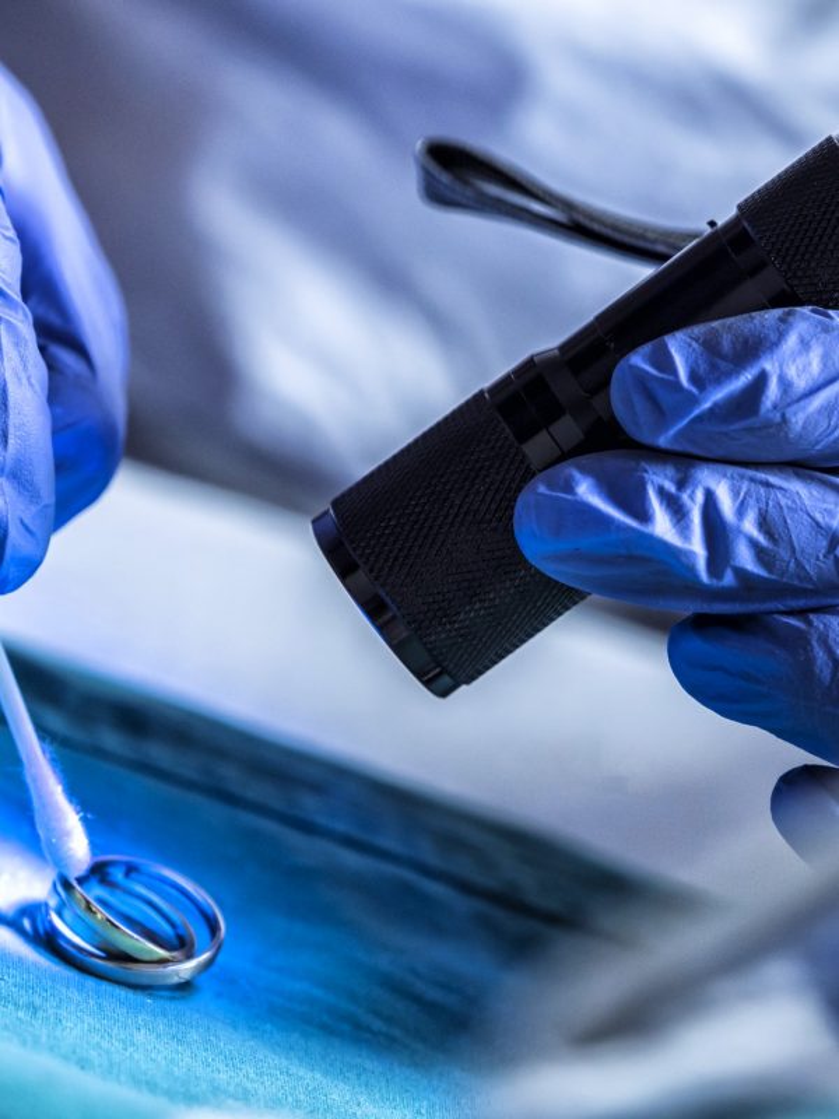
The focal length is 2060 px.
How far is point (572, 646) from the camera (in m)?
0.35
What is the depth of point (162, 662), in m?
0.31
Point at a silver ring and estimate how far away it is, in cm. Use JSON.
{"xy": [133, 922], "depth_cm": 24.3}
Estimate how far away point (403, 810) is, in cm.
28.8
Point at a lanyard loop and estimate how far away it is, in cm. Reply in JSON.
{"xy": [536, 202], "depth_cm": 29.2}
